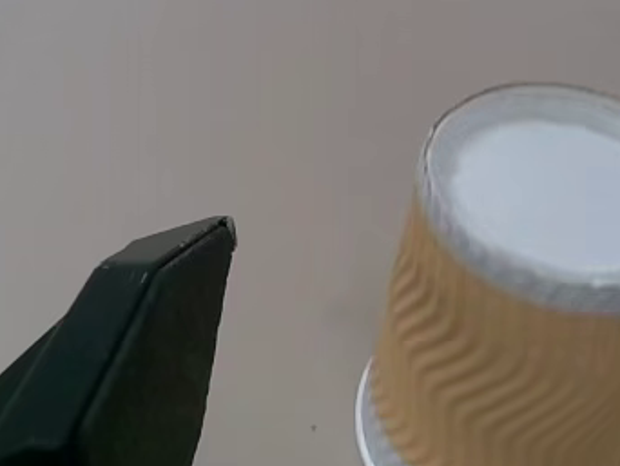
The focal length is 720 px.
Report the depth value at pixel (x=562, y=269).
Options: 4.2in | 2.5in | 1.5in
4.2in
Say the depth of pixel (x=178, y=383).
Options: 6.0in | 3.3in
3.3in
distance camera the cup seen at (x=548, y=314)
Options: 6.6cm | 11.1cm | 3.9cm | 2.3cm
11.1cm
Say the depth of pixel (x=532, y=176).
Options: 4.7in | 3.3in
4.7in
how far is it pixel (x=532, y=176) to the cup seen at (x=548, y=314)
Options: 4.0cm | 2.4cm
2.4cm
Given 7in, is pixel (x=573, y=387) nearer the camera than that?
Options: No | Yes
Yes
